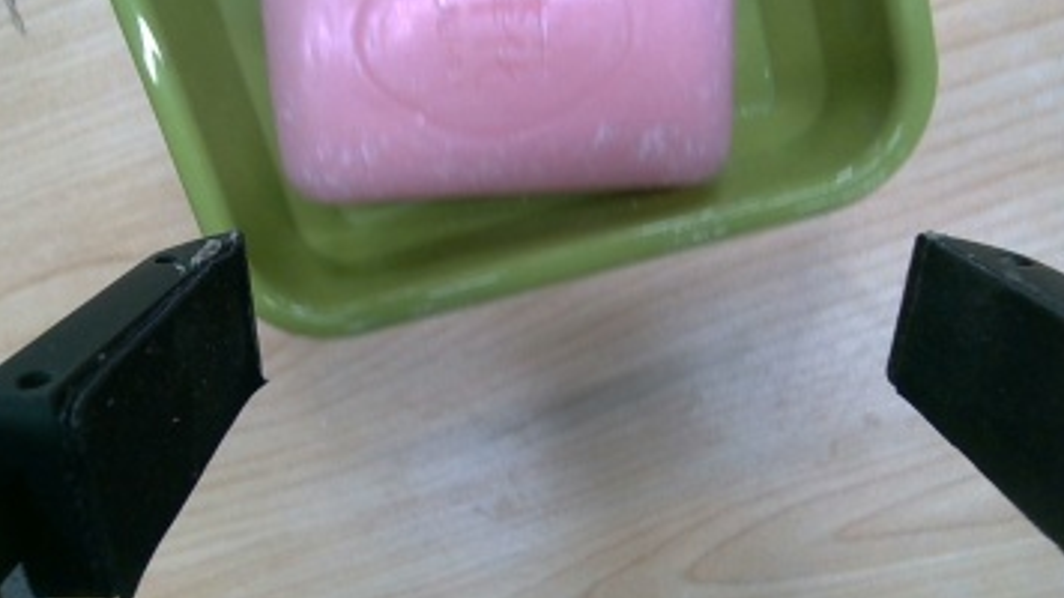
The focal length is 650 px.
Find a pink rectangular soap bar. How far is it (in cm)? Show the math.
Pixel: (500, 34)
Endpoints: (267, 44), (730, 44)
Size in pixels = 730 − 267 = 463 px
Physical size ≈ 7.4 cm
Depth = focal length × physical size / size in pixels = 650 × 7.4 / 463 = 10.4 cm
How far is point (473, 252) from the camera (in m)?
0.121
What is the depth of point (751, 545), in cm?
16.6
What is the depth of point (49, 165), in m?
0.153
